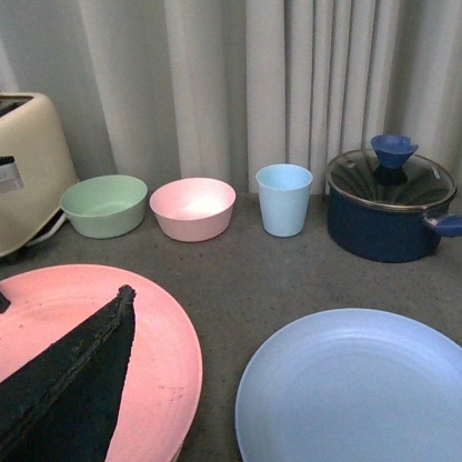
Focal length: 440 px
The planar move that aligns the end effector with the light blue plate near (350, 389) is 5.7 cm to the right and 27.0 cm down.
In this image, the depth of the light blue plate near (350, 389) is roughly 39.7 cm.
